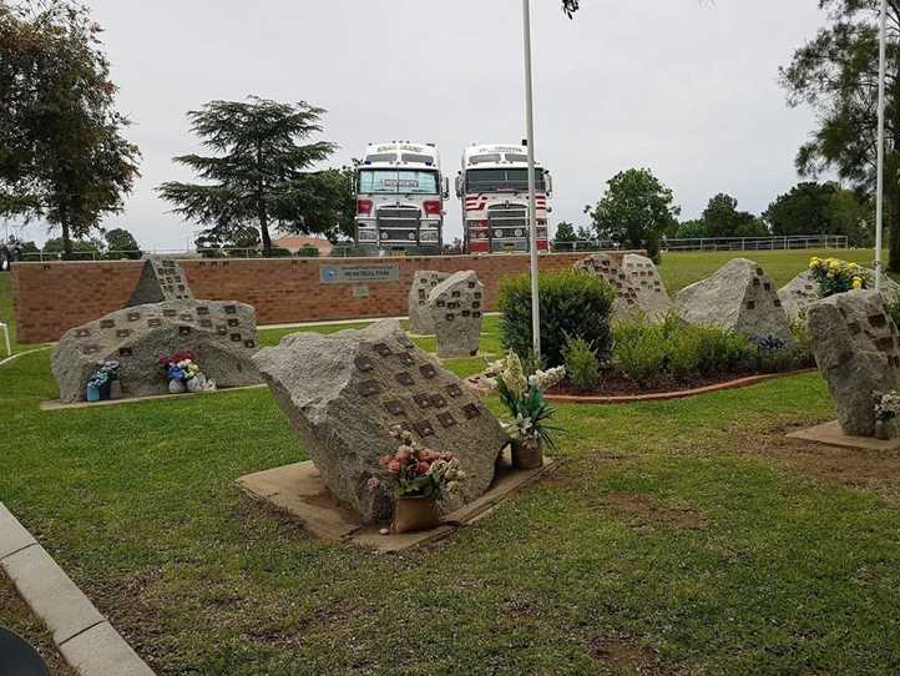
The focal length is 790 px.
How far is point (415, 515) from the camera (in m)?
4.707
